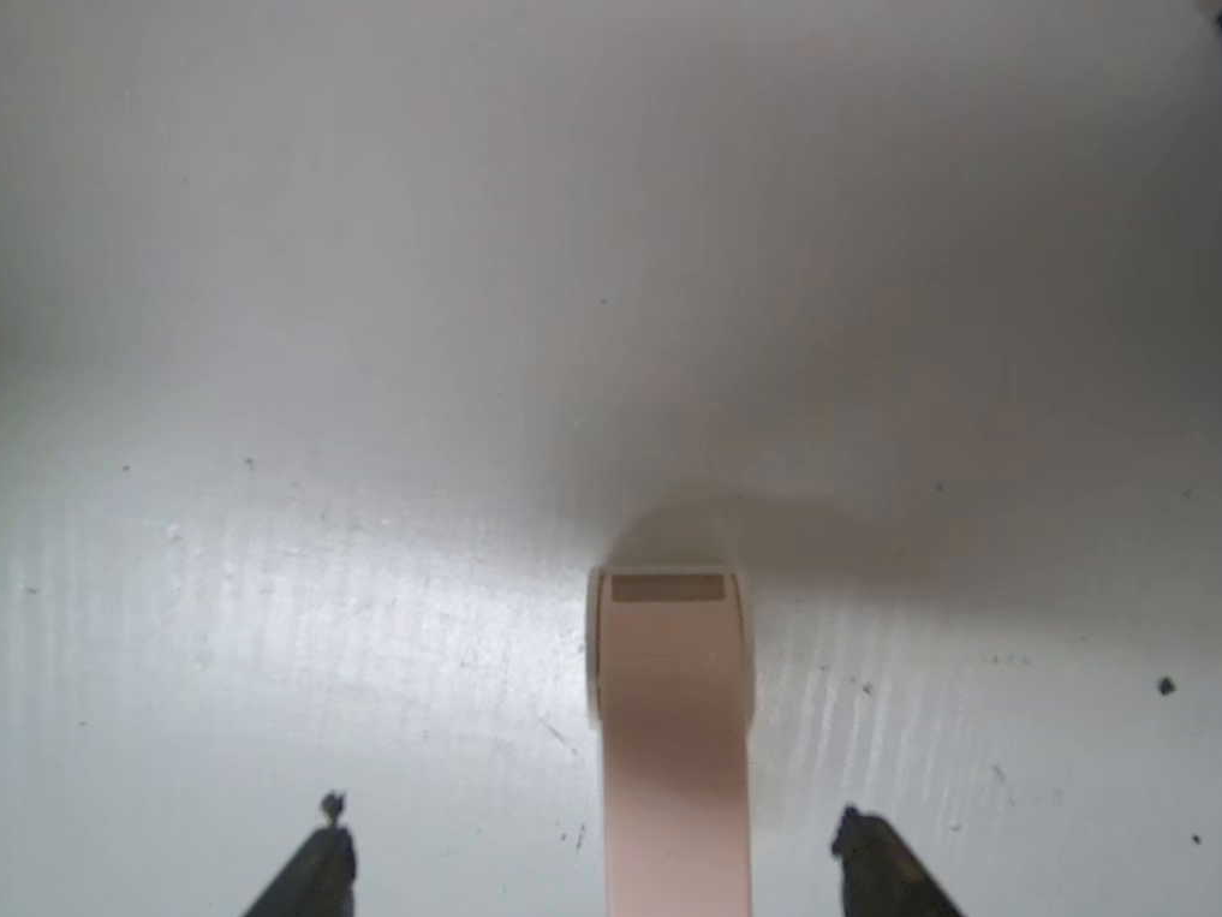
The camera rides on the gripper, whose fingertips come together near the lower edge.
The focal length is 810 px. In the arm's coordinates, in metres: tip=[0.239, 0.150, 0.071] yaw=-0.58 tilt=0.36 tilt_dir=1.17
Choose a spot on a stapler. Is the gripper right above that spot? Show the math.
Stapler: pixel (677, 834)
Spot straight below the gripper: (600, 757)
Gap right in the picture ~ 0.011 m
Gap up in the picture ~ -0.010 m
Picture right, in the arm's axes = (cos(yaw), sin(yaw)) = (cos(-0.58), sin(-0.58)) = (0.836, -0.548)
Picture up, in the arm's axes = (-sin(yaw), cos(yaw)) = (0.548, 0.836)
Move = gap right * picture right + gap up * picture up = 0.011 * (0.836, -0.548) + (-0.010) * (0.548, 0.836) = (0.004, -0.014) m
Goal = tip + move = (0.239, 0.150) + (0.004, -0.014) = (0.243, 0.136) m
Length of the move = sqrt(0.004**2 + (-0.014)**2) = 0.015 m
Lined up (within 0.02 m)? 0.015 < 0.02, so yes
